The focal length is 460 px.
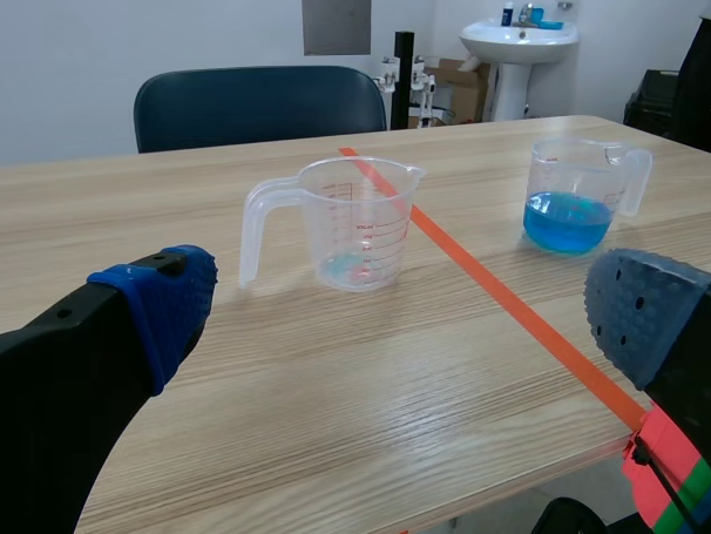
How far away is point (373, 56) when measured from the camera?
2383mm

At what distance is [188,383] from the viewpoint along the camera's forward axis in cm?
28.6

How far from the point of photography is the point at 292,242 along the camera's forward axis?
0.44 m

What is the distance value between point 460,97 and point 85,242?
2.54m

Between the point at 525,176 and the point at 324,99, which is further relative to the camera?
the point at 324,99

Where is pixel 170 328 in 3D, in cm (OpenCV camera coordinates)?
(-3.8, 1.3, 9.5)

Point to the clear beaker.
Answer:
(356, 225)

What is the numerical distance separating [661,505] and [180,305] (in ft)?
0.81

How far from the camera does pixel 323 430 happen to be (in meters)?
0.26

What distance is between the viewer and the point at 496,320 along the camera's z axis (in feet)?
1.14

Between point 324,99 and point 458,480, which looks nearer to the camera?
point 458,480

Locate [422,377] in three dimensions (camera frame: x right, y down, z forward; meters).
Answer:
(0.043, 0.071, 0.294)

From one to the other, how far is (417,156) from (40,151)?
1772 mm

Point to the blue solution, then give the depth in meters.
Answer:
(575, 201), 0.402 meters

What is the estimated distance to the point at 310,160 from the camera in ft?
2.09

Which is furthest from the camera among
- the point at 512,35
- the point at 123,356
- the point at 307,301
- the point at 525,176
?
the point at 512,35

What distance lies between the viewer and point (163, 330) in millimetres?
93

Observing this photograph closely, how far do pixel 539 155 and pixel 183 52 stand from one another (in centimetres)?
187.6

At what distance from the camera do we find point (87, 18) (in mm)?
1672
